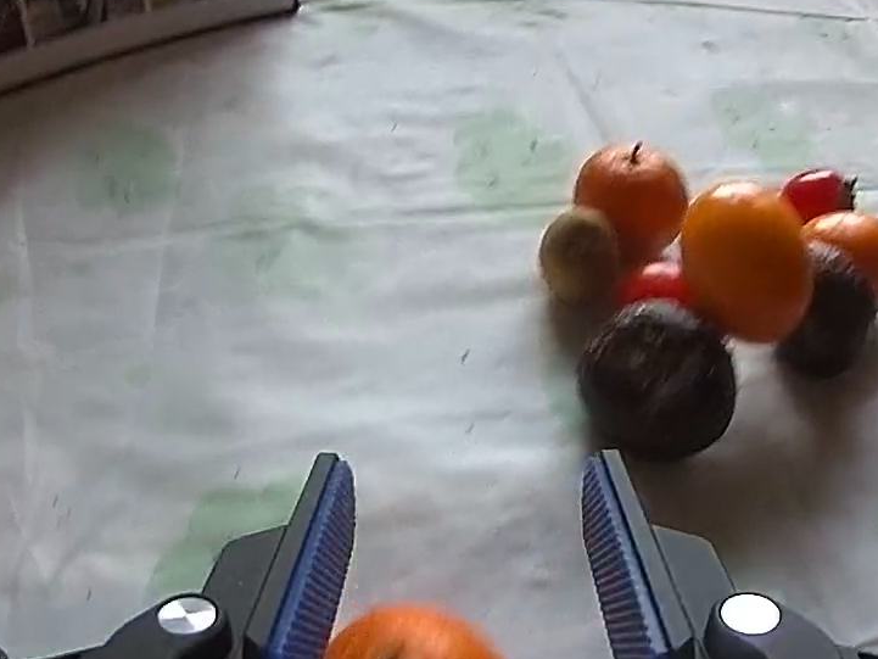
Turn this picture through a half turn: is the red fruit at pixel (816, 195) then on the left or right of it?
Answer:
left
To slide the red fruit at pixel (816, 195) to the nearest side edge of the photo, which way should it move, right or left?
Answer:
right
